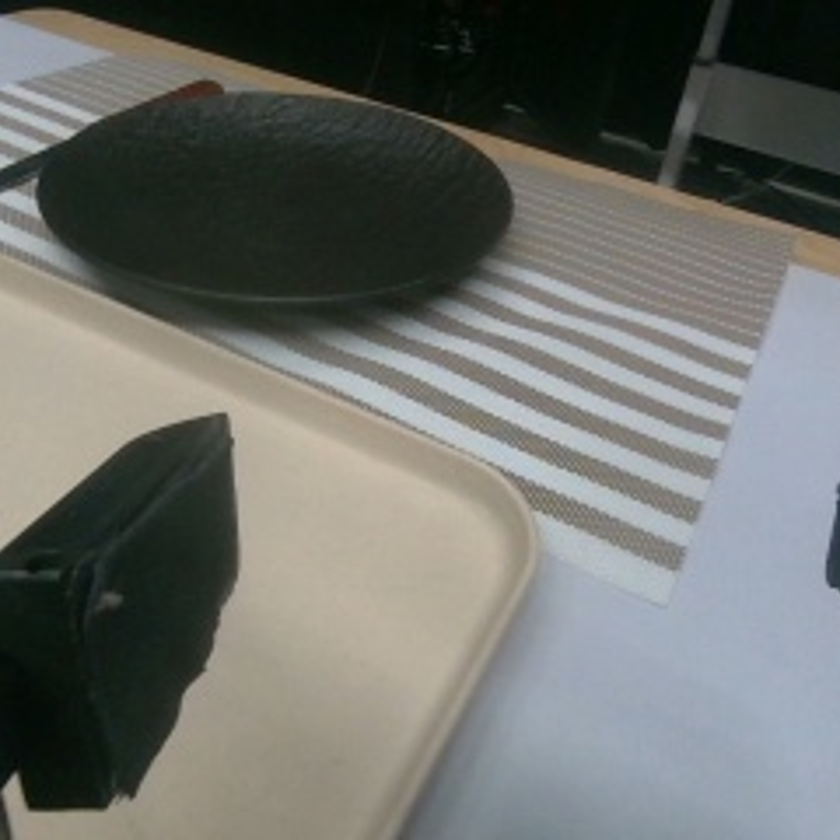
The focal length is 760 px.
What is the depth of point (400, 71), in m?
1.573
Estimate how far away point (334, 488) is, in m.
0.237
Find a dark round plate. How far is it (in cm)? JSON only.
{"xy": [250, 197], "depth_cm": 36.1}
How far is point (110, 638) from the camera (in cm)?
6.8
